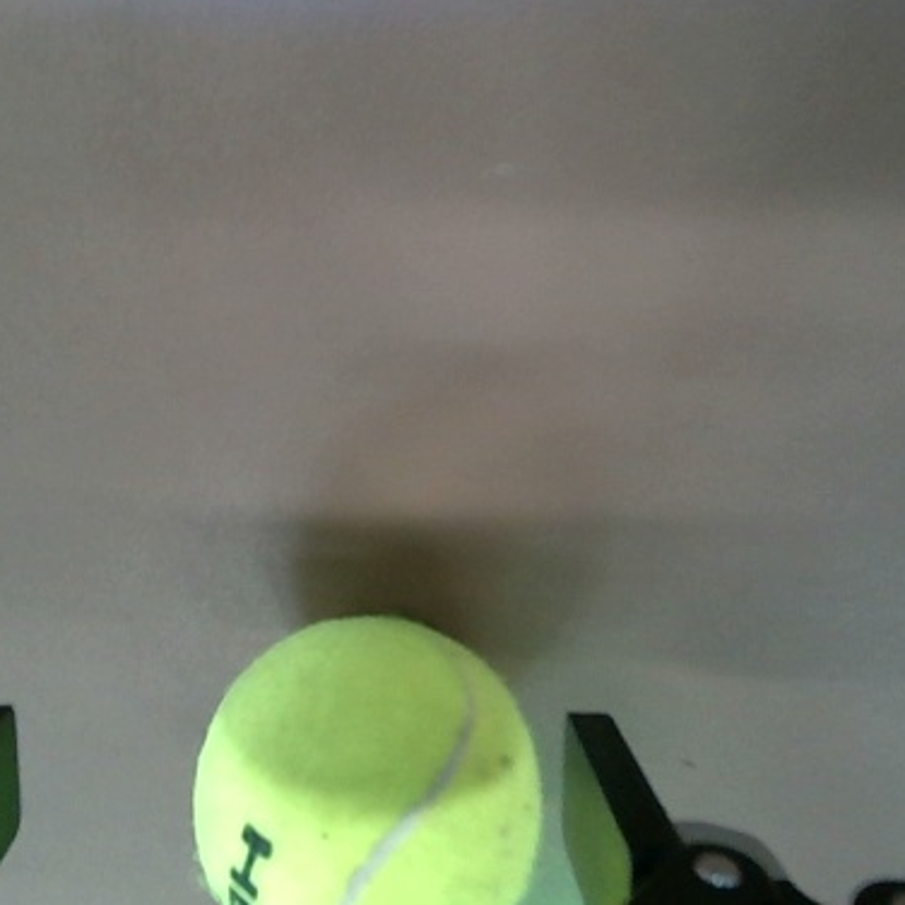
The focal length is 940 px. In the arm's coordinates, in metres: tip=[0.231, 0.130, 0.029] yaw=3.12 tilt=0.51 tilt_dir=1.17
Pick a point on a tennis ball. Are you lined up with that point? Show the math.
Tennis ball: at (367, 785)
Where the gripper would land: (298, 732)
Gap right in the image ≈ 0.015 m
Gap up in the image ≈ 0.007 m (measured in the arm's xy plane; from this camera angle, the point appears below the landing spot)
Image right, in the arm's axes = (cos(yaw), sin(yaw)) = (cos(3.12), sin(3.12)) = (-1.000, 0.022)
Image up, in the arm's axes = (-sin(yaw), cos(yaw)) = (-0.022, -1.000)
Move = gap right × image right + gap up × image up = 0.015 × (-1.000, 0.022) + 0.007 × (-0.022, -1.000) = (-0.015, -0.007) m
Goal = tip + move = (0.231, 0.130) + (-0.015, -0.007) = (0.216, 0.123) m
Distance to move = √((-0.015)² + (-0.007)²) = 0.017 m
Lined up (within 0.02 m)? 0.017 < 0.02, so yes
